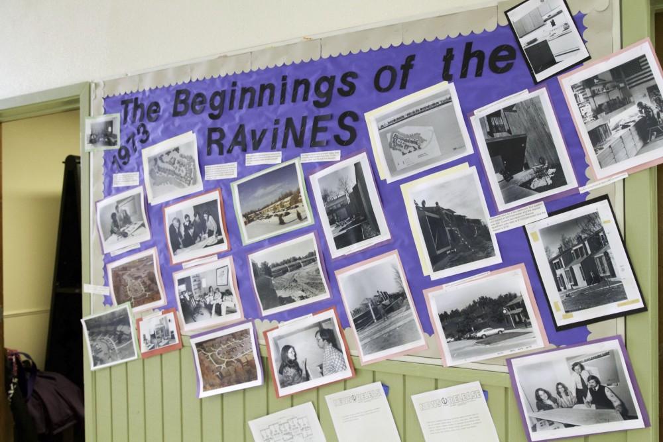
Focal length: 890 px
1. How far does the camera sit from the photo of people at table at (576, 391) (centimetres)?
209.6 centimetres.
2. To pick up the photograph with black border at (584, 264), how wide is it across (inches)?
8.3 inches.
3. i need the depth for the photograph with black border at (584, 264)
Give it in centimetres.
208.7 centimetres.
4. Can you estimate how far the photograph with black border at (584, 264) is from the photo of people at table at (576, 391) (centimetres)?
30.3 centimetres.
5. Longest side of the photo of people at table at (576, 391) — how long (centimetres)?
25.8 centimetres.
